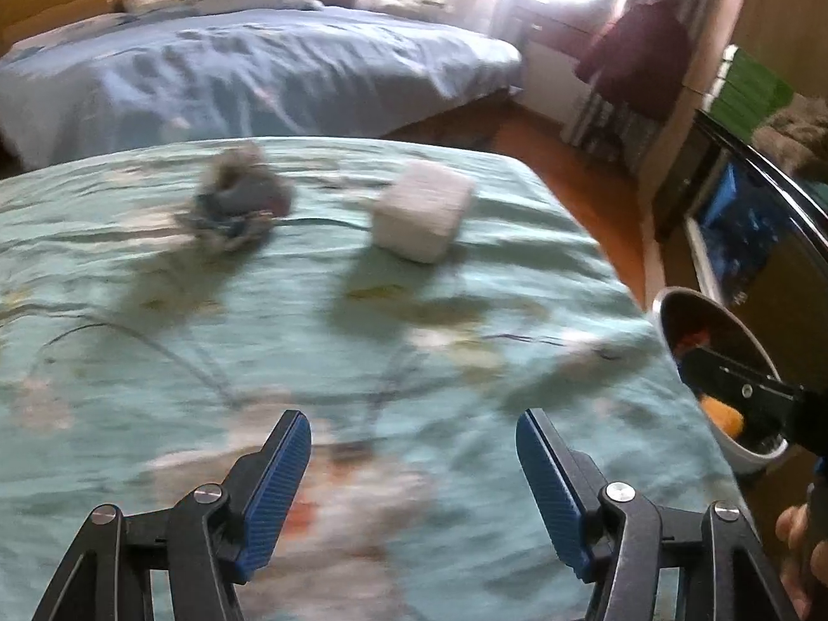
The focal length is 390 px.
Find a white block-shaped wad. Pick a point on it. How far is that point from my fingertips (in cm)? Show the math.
Where the fingertips would meet: at (414, 418), depth ~ 13.1 cm
White block-shaped wad: at (422, 219), depth ~ 22.4 cm
Forward = object depth - fingertip depth = 22.4 - 13.1 = 9.3 cm
Right of the fingertips ~ 0.5 cm
Down from the fingertips ~ -9.2 cm
Straight-line distance = sqrt(forward**2 + right**2 + down**2) = sqrt(9.3**2 + 0.5**2 + (-9.2)**2) = 13.1 cm
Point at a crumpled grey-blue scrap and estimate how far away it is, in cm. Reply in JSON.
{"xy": [237, 202], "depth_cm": 20.3}
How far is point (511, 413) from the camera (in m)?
0.180
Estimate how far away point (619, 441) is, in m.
0.180
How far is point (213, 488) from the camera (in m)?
0.071
